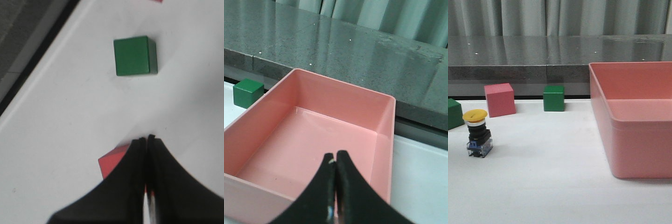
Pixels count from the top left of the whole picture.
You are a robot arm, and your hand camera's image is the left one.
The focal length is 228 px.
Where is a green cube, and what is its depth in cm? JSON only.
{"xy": [135, 56], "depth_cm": 26.7}
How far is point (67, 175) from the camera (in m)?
0.38
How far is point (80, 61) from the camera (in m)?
0.35
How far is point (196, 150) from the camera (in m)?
0.31
